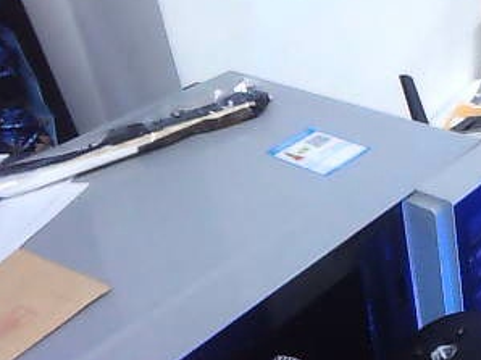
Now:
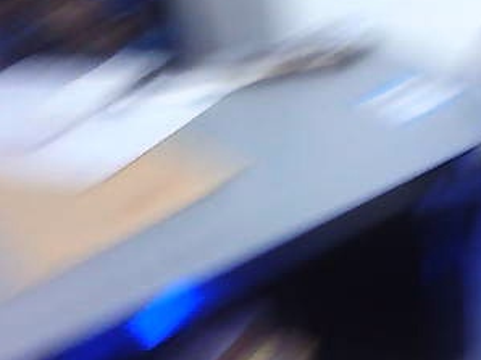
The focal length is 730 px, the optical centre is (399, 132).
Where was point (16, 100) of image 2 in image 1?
out of view
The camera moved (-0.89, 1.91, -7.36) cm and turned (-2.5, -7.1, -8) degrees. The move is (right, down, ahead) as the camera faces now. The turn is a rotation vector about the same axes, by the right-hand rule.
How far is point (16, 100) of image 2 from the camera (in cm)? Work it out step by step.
In image 1: out of view, so can't triangulate
Estimated depth: about 60.9 cm
